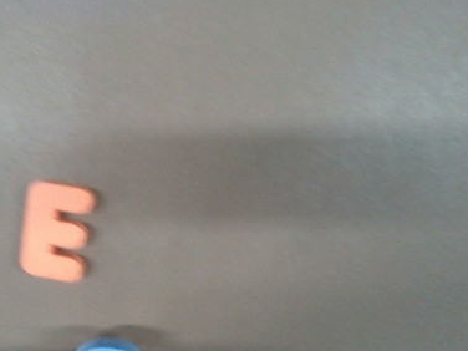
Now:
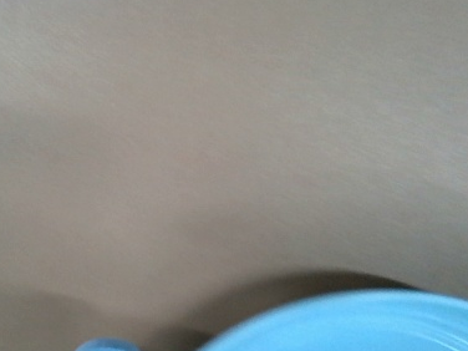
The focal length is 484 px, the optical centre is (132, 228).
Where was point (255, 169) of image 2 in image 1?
out of view
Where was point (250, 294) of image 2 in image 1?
out of view
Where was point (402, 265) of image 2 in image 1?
out of view
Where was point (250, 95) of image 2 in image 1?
out of view
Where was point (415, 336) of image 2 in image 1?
out of view
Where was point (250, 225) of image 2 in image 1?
out of view
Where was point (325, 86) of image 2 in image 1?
out of view
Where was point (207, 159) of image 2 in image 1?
out of view
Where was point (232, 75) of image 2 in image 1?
out of view
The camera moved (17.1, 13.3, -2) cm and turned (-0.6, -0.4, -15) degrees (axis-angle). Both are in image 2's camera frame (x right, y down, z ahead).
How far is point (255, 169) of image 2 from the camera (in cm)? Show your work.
Match in image 1: out of view, so can't triangulate
Depth ≈ 18.5 cm
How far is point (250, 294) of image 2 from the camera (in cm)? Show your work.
Match in image 1: out of view, so can't triangulate
Depth ≈ 19.4 cm
